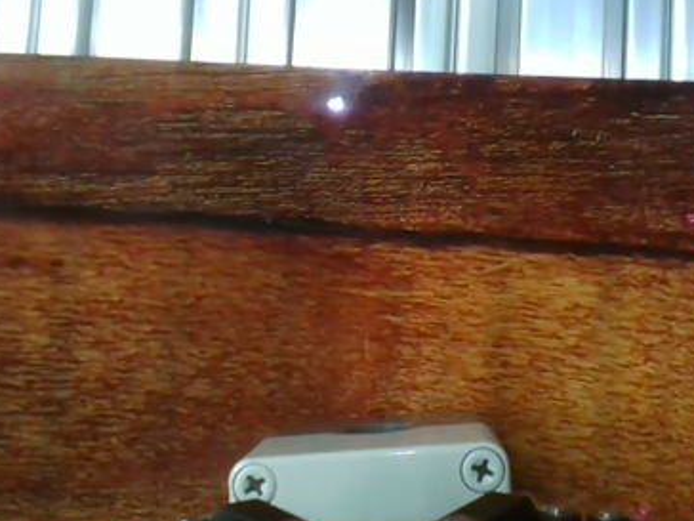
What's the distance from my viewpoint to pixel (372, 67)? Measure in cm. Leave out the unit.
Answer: 32.0
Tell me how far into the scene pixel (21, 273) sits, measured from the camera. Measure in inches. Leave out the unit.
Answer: 12.6
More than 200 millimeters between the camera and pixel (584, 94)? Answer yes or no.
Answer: Yes
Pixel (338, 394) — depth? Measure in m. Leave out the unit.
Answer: 0.306
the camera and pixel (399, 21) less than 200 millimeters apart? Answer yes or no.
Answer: No
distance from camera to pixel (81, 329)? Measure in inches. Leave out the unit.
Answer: 12.4
